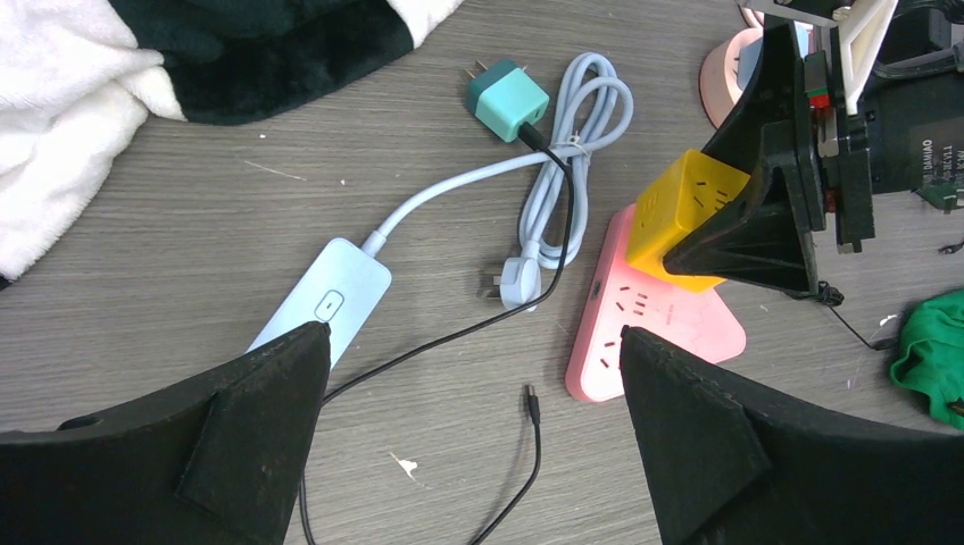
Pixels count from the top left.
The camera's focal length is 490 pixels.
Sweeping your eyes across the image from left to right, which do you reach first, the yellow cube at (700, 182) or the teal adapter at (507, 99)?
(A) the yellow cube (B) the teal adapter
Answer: B
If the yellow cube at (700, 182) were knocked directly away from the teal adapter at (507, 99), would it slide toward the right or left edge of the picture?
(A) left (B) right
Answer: B
